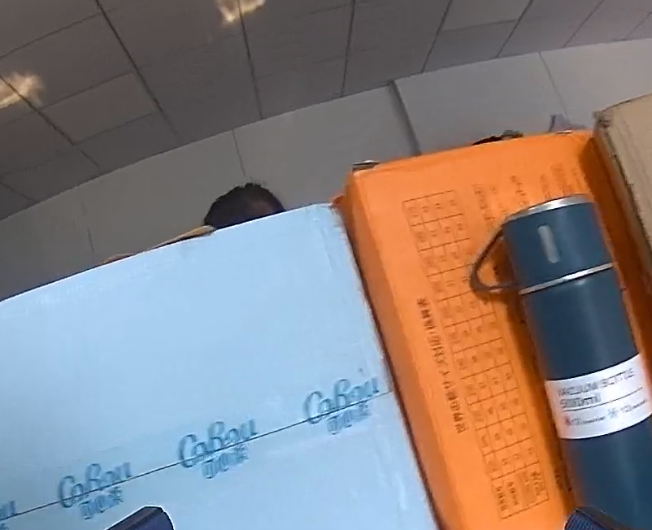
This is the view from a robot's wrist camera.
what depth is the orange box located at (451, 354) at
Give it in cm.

40

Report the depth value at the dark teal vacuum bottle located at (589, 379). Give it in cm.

34

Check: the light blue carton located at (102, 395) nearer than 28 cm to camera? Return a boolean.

False

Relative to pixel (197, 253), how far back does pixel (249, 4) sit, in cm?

247

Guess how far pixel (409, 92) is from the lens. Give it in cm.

428

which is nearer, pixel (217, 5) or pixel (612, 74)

pixel (217, 5)

